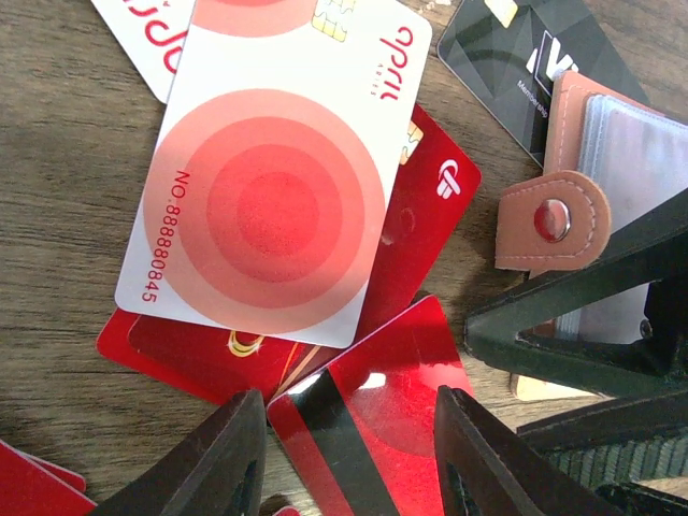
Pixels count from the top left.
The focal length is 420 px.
(1) Turn the picture upside down. Is the black card at column 507, row 47 now to the right or left of the red credit card at column 355, row 425?
Solution: left
(2) If a tool must reach the black card at column 507, row 47 from the side facing the white card at column 273, row 171, is that left or right, from the camera's view?
Solution: left
(3) If the robot collected items in top-down order as shown in the photo, which of the red credit card at column 355, row 425 or the black card at column 507, row 47 would be collected earlier?
Solution: the black card
